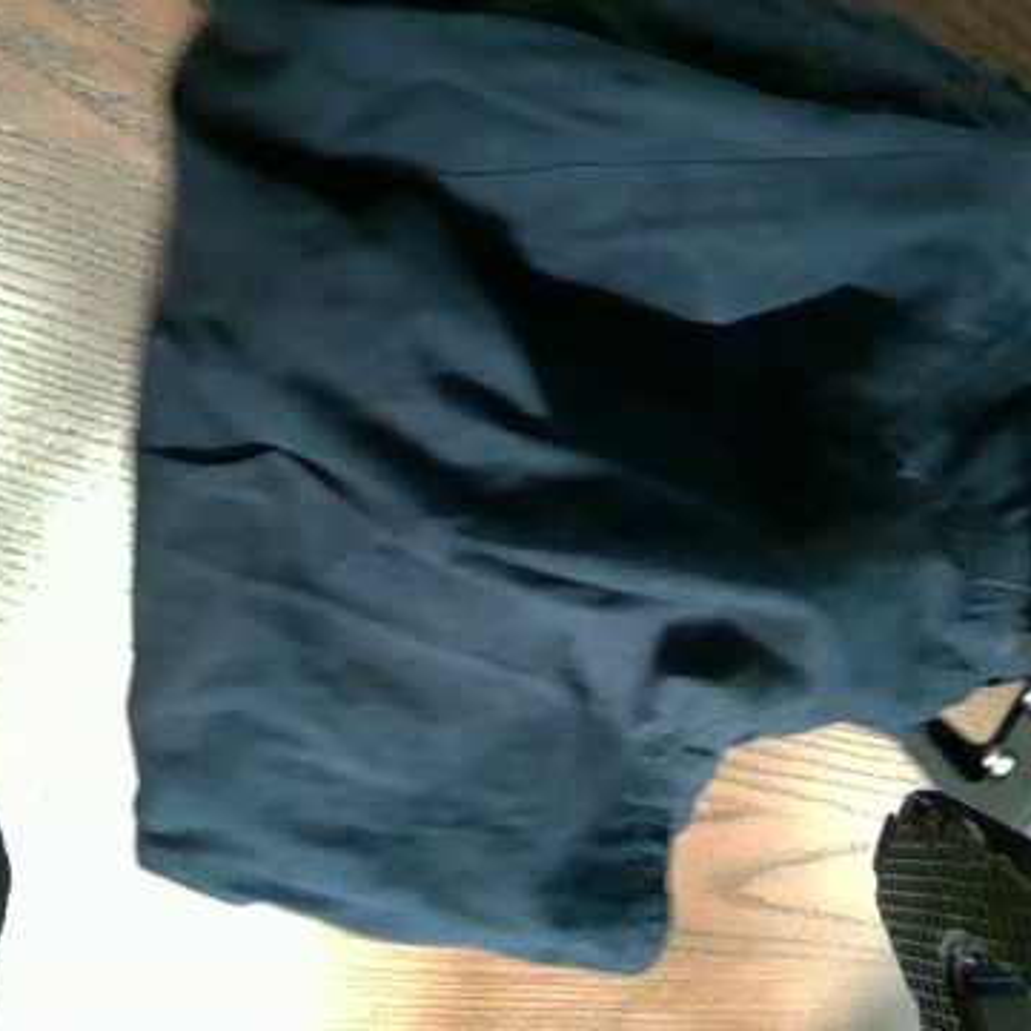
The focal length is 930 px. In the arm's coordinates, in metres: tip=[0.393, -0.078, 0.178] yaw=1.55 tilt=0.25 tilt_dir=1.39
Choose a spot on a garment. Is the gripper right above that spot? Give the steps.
Garment: pixel (662, 284)
Where the gripper would land: (277, 330)
Error right in the image ≈ 0.107 m
Error up in the image ≈ 0.008 m
Image right, in the arm's axes = (cos(yaw), sin(yaw)) = (cos(1.55), sin(1.55)) = (0.021, 1.000)
Image up, in the arm's axes = (-sin(yaw), cos(yaw)) = (-1.000, 0.021)
Move = error right × image right + error up × image up = 0.107 × (0.021, 1.000) + 0.008 × (-1.000, 0.021) = (-0.006, 0.107) m
Goal = tip + move = (0.393, -0.078) + (-0.006, 0.107) = (0.387, 0.029) m
Length of the move = √((-0.006)² + 0.107²) = 0.107 m
Lined up (within 0.02 m)? 0.107 ≥ 0.02, so no
